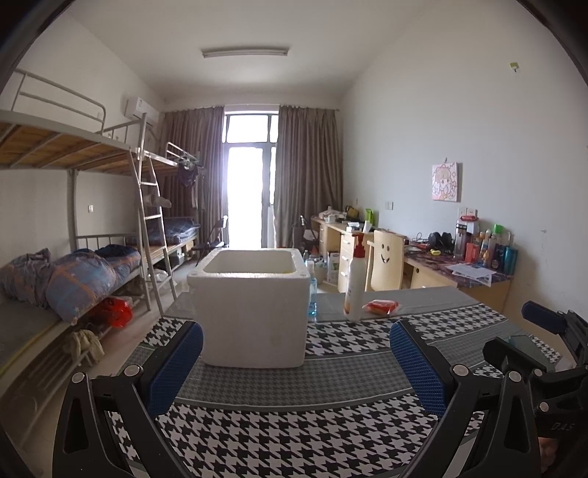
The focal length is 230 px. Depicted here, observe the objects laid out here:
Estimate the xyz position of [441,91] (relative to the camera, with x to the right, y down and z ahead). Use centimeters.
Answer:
(117.6, -132.8, 117.4)

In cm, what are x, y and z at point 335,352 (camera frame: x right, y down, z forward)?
(7.2, 17.4, 38.0)

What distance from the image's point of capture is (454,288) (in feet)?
2.21

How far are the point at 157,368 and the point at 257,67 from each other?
12.586 ft

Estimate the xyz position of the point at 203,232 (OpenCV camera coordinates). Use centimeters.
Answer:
(-156.6, -40.3, 359.9)

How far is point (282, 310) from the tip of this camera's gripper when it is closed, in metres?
0.18

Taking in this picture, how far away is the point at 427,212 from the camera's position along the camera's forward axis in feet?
5.45

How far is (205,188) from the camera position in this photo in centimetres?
347.2

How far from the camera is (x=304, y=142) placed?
358.2cm

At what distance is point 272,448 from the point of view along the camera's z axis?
0.615 ft

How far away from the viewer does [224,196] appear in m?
3.63

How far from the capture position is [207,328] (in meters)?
0.30

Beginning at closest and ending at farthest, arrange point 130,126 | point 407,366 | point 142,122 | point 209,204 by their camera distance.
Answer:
point 407,366, point 142,122, point 130,126, point 209,204

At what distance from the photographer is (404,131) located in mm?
1835

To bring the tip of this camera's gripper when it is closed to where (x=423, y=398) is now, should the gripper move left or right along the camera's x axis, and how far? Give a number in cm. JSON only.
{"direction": "right", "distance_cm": 5.2}

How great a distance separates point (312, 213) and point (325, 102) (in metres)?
2.15

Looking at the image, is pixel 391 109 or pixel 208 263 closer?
pixel 208 263

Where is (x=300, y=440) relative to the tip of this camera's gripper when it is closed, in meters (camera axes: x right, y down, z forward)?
(0.006, 0.181, 0.069)

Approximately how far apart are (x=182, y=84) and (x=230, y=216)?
2.62 meters

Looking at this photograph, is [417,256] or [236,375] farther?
[417,256]

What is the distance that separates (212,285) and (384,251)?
1.24 metres

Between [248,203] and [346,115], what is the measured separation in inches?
92.79

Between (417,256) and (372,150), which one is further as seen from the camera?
(372,150)

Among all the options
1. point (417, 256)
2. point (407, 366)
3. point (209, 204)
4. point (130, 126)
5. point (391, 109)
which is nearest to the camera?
point (407, 366)

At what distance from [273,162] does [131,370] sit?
404.7 cm

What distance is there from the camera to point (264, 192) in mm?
3830

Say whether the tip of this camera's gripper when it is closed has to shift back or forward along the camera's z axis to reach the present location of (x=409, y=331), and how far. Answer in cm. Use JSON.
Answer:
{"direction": "back", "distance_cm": 3.8}
